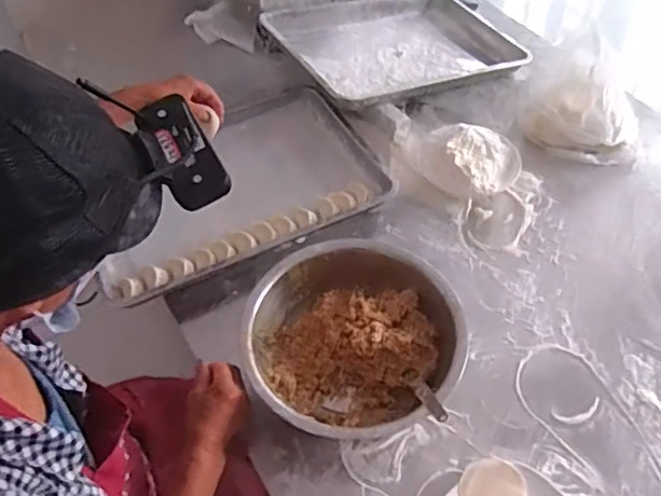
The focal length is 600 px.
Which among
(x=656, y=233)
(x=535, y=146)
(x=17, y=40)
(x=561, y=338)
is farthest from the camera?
(x=17, y=40)

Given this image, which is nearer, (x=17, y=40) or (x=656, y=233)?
(x=656, y=233)

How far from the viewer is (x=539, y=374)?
81.7 cm

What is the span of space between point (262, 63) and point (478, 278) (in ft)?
2.209

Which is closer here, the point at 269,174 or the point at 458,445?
the point at 458,445

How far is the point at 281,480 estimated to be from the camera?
73.8 cm

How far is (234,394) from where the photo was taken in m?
0.725

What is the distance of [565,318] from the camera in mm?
871

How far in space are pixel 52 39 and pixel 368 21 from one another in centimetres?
66.6

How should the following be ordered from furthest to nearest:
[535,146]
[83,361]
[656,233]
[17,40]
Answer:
[83,361] → [17,40] → [535,146] → [656,233]

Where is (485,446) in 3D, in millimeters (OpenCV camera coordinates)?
(194, 247, 756)

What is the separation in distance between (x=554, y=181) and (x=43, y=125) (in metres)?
0.891

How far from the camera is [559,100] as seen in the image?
42.63 inches

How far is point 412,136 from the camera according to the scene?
112.6 cm

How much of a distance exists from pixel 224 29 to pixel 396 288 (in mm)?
750

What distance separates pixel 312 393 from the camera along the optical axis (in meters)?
0.798

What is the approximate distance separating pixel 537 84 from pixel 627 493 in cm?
71.8

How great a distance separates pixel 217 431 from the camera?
707mm

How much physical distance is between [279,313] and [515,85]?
731mm

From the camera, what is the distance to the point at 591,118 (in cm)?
101.3

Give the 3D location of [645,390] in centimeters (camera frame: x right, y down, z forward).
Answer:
(42.2, 19.1, 80.2)

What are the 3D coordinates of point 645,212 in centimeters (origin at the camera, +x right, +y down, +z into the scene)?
(52.9, -5.9, 99.1)

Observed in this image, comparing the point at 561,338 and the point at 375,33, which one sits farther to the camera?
the point at 375,33
